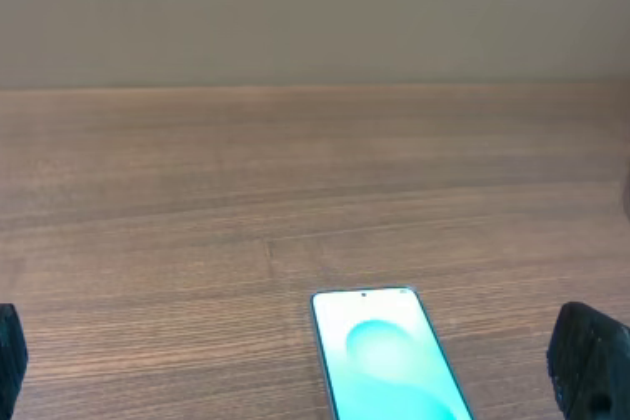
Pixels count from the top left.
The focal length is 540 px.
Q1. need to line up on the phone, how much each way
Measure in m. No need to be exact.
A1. 0.06 m right, then 0.17 m down

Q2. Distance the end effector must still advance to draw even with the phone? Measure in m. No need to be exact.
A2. About 0.15 m

